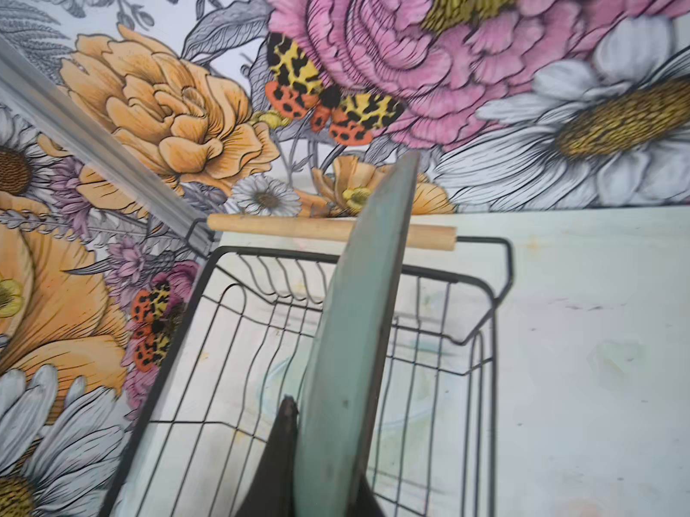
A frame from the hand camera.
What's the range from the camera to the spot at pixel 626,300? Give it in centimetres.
Around 36.7 cm.
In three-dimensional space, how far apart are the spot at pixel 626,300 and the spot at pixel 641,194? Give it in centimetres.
Around 13.2 cm.
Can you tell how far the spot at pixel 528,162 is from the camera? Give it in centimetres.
Around 37.2 cm.
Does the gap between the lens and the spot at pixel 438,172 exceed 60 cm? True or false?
False.
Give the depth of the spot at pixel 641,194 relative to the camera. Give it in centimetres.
Around 40.4 cm.
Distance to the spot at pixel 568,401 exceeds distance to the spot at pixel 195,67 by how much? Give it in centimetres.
Around 4.5 cm.
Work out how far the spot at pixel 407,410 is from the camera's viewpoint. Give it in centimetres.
Around 36.8 cm.
